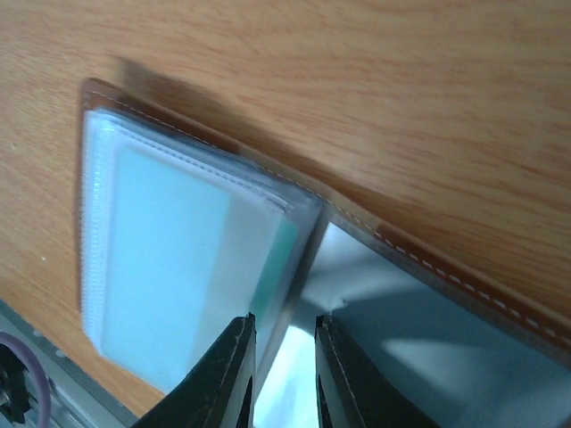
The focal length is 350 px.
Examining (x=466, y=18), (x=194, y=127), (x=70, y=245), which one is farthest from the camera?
(x=70, y=245)

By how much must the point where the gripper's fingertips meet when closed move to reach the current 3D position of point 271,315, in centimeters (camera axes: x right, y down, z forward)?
(-0.4, -0.5, 0.2)

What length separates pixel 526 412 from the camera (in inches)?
3.08

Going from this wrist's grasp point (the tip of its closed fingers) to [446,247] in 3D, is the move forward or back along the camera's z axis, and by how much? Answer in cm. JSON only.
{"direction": "back", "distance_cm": 1.7}

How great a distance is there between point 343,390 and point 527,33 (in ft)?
0.234

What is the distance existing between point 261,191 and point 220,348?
36mm

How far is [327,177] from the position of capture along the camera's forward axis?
0.291 ft

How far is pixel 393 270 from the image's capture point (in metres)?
0.085

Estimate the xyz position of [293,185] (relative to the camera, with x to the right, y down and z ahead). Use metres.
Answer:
(0.003, -0.007, 0.088)

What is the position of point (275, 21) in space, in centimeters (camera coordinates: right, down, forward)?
(-0.2, -4.6, 8.4)

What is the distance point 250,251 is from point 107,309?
0.067 meters

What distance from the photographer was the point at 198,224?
0.094 meters

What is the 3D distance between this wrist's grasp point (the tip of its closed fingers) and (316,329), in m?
0.010

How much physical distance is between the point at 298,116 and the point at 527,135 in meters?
0.049

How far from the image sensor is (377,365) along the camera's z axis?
0.094 metres

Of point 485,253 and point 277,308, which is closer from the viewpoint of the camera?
point 485,253

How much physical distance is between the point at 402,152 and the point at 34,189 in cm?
17.9

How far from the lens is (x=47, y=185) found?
16.6 cm

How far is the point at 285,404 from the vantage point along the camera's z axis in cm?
11.4

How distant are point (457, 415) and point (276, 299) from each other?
0.054 m

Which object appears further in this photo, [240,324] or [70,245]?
[70,245]

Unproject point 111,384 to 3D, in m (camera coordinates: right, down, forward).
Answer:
(-0.096, 0.096, 0.193)

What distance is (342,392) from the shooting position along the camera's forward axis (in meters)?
0.064

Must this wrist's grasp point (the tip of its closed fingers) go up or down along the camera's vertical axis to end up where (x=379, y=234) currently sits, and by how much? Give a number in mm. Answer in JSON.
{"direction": "up", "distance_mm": 28}

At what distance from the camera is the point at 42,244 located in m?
0.187

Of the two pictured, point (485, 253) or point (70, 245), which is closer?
point (485, 253)

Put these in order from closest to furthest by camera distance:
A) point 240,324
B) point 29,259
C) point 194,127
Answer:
point 240,324 < point 194,127 < point 29,259
